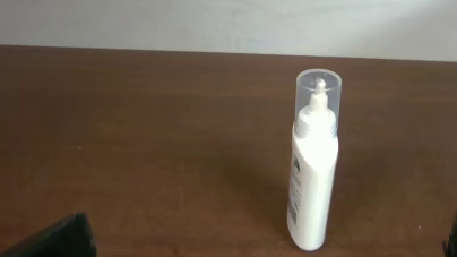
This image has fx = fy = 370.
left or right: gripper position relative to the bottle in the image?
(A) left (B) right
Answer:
(A) left
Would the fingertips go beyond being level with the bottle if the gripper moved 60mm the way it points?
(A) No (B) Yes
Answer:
(A) No
